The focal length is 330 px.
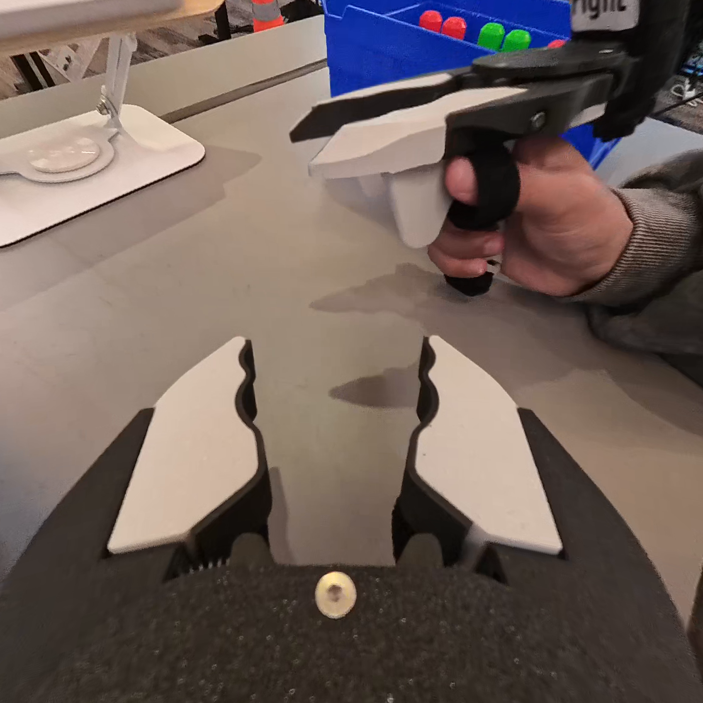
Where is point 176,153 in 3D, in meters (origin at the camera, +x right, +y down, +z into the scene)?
(-0.183, -0.204, 0.348)

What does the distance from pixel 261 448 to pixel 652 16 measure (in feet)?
0.759

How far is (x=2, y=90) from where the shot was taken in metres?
1.930

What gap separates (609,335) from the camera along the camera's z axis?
0.800ft

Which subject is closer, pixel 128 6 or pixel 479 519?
pixel 479 519

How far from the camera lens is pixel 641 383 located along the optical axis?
23.4 centimetres

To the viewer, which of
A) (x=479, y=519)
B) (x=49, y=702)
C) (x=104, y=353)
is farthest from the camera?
(x=104, y=353)

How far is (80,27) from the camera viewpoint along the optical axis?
21.8cm

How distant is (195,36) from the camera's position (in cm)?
254.2

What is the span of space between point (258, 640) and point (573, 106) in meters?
0.195

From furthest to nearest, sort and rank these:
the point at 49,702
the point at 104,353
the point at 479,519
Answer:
the point at 104,353 > the point at 479,519 > the point at 49,702

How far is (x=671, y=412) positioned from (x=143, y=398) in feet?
1.102

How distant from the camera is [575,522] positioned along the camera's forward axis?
0.206 feet

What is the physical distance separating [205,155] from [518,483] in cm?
41.7

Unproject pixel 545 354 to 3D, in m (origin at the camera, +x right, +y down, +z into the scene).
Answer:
(0.137, 0.003, 0.242)

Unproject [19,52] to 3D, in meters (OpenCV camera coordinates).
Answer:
(-0.208, -0.186, 0.208)

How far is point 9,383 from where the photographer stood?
19.9cm

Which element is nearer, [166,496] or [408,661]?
[408,661]

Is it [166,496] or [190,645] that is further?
[166,496]

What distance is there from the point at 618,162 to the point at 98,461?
1.793 feet

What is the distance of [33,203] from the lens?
290 mm

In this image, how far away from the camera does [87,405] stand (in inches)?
7.68

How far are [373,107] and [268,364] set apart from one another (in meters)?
0.158
